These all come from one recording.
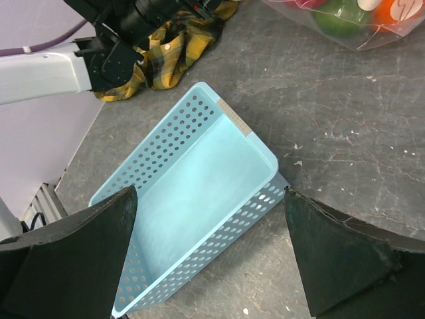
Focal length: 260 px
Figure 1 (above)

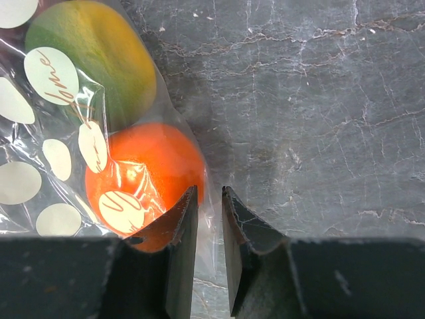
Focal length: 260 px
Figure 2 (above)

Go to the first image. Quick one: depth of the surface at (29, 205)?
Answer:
Roughly 79.0 centimetres.
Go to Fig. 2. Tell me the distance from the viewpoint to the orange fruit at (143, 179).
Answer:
Around 13.7 centimetres.
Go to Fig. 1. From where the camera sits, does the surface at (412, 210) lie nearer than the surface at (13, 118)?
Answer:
Yes
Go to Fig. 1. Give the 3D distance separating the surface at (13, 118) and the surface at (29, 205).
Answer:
~27.7 centimetres
